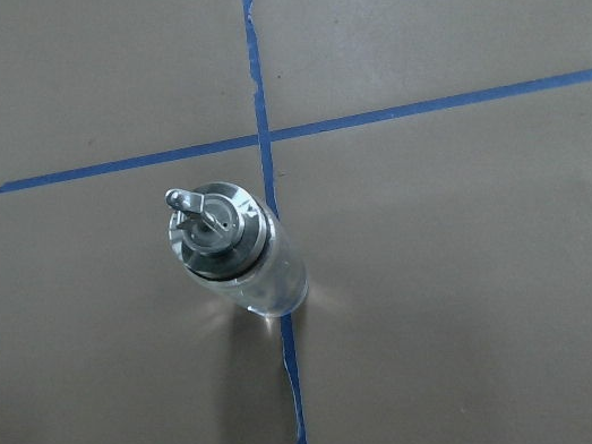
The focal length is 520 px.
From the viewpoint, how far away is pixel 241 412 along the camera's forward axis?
0.41 metres

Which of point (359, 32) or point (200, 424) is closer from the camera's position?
point (200, 424)

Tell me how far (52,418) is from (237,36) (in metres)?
0.38

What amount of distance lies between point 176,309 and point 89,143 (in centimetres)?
18.4

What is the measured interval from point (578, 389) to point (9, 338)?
1.509 feet

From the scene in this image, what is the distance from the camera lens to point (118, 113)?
0.49 metres

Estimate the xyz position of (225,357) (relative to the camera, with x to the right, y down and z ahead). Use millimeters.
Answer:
(-57, 110, 423)

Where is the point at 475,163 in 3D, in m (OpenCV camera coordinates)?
(0.148, -0.048, 0.438)

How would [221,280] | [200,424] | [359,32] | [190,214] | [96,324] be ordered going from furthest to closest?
[359,32], [96,324], [200,424], [221,280], [190,214]

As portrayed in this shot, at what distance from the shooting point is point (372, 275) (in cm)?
42.5

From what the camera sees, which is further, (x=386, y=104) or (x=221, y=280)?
(x=386, y=104)

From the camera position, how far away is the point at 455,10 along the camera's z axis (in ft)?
1.56

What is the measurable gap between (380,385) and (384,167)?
6.98 inches

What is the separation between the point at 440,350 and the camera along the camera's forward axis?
0.40 meters

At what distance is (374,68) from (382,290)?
0.20 metres

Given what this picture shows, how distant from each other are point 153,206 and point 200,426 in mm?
191

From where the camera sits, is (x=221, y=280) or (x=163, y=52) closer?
(x=221, y=280)

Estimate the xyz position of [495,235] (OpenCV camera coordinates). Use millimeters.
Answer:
(157, 10, 421)

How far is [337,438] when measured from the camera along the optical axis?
0.40 metres

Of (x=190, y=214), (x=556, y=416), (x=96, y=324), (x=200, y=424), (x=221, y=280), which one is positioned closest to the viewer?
(x=190, y=214)

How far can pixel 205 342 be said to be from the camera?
0.43m

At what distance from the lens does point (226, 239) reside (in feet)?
0.88

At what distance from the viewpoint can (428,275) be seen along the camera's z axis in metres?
0.42
